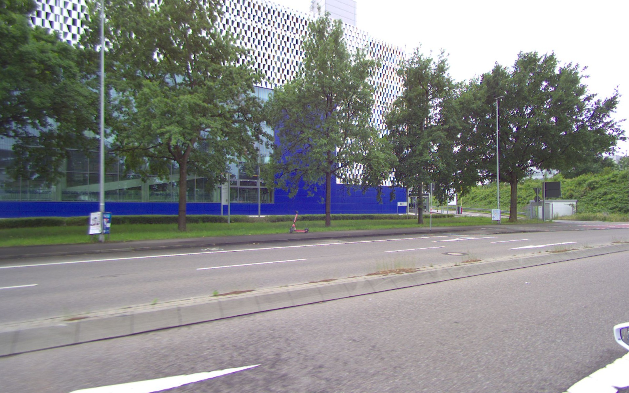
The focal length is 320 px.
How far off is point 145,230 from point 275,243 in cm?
903

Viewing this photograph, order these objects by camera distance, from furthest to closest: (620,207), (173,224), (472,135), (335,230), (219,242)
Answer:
(620,207)
(472,135)
(173,224)
(335,230)
(219,242)

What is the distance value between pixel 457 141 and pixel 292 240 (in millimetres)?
25557

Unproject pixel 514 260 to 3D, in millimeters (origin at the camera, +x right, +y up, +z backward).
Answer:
(4688, -1417, -7667)

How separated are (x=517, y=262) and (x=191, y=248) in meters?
10.3

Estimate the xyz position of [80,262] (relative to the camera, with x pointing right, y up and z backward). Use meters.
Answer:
(-6.47, -1.67, -8.81)

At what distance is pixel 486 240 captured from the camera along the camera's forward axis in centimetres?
1328

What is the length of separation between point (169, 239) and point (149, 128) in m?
5.56

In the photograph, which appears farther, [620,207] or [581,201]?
[581,201]

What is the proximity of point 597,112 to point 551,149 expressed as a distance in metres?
4.11

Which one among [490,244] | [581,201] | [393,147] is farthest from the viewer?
[581,201]

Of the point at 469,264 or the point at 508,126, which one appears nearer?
the point at 469,264

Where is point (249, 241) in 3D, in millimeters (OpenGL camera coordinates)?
(-3011, -1815, -14329)

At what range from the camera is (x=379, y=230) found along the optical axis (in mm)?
18457

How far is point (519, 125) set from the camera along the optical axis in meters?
27.7

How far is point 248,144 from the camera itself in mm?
20230

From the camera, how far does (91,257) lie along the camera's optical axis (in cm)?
974

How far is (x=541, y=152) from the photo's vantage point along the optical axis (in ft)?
96.6

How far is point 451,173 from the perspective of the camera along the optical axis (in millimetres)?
29184

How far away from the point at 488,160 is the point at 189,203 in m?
33.1

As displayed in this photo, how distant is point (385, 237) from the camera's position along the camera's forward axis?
1541 cm

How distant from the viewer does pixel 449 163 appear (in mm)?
28597

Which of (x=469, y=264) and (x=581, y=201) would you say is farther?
(x=581, y=201)
